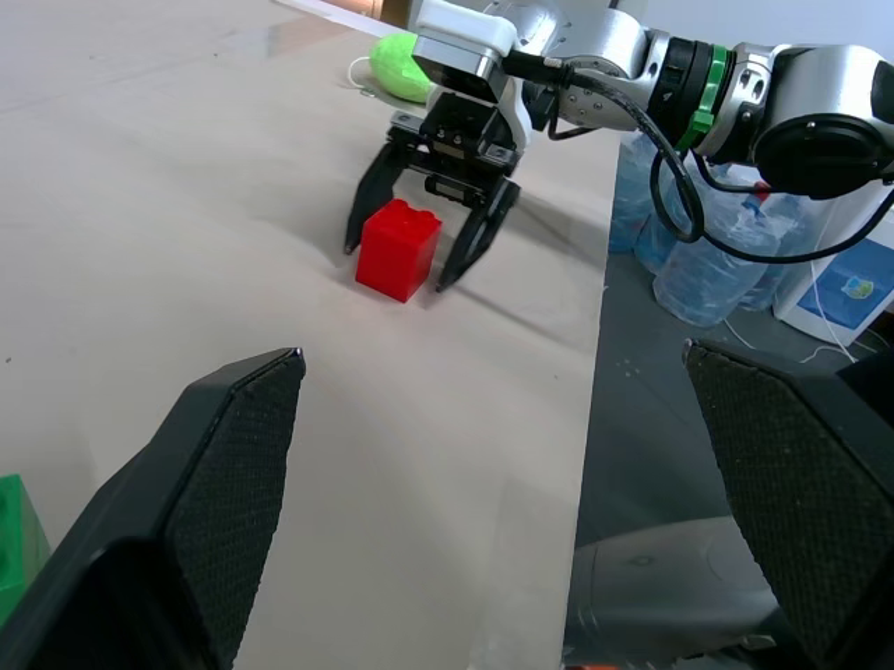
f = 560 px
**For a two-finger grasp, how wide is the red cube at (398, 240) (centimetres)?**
4.1 centimetres.

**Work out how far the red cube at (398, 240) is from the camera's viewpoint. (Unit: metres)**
0.277 metres.

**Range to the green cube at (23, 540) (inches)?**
5.3 inches.

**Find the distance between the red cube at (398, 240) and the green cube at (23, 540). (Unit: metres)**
0.191 metres.

